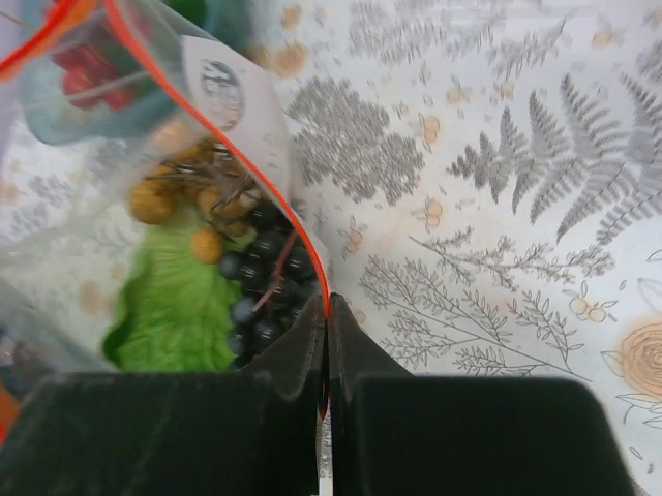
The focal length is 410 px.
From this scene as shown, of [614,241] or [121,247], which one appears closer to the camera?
[614,241]

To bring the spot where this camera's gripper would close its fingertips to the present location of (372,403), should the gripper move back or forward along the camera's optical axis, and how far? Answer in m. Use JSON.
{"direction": "back", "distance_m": 0.116}

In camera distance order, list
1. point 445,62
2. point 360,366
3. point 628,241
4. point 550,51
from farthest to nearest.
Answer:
1. point 445,62
2. point 550,51
3. point 628,241
4. point 360,366

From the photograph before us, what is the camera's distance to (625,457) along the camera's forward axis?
8.80 inches

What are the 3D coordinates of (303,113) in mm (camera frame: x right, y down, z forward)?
(-23, -114, 332)

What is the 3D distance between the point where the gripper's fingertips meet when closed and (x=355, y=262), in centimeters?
15.6

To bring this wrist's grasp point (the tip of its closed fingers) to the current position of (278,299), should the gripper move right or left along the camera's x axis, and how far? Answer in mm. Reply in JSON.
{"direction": "left", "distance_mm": 35}

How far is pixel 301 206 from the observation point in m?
0.328

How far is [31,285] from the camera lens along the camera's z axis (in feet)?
1.640

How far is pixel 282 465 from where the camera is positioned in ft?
0.164

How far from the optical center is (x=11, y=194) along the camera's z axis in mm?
534

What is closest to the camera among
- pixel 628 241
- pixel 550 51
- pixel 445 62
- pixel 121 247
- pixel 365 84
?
pixel 628 241

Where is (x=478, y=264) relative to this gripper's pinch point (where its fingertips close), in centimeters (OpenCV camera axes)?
(9.7, -1.2, 11.5)

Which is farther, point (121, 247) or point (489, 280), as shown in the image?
point (121, 247)

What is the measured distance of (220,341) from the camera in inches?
13.75

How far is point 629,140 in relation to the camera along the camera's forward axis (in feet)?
0.757

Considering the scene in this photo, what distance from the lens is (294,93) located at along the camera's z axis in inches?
13.29

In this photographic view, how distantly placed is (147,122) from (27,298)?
1.064ft

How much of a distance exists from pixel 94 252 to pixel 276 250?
270mm

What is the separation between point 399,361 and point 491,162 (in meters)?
0.148

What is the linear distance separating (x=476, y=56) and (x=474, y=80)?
0.054ft

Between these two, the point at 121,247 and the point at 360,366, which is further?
the point at 121,247

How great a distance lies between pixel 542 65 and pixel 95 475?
301 millimetres

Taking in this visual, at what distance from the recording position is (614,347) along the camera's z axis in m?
0.228

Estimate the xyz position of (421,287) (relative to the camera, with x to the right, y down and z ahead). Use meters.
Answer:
(0.062, 0.024, 0.280)

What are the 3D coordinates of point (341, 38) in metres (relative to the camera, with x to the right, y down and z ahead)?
(0.008, -0.170, 0.320)

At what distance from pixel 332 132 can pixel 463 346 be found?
0.186 m
